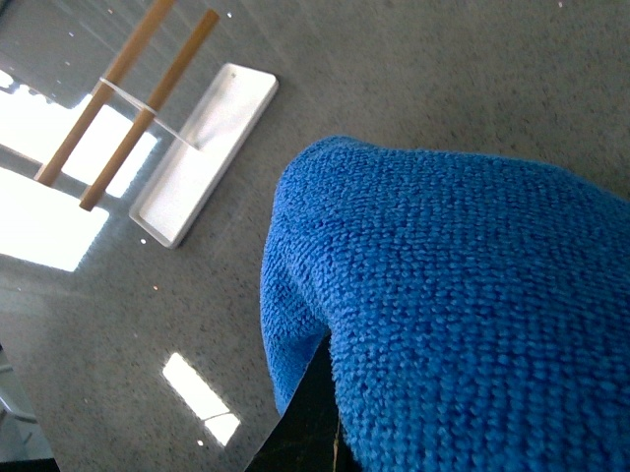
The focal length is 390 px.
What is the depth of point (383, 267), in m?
0.064
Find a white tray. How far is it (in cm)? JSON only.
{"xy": [184, 179], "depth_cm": 48.4}
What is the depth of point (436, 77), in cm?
38.2
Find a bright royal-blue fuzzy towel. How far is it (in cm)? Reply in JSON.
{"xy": [465, 277], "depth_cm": 6.0}
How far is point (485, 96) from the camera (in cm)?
34.8
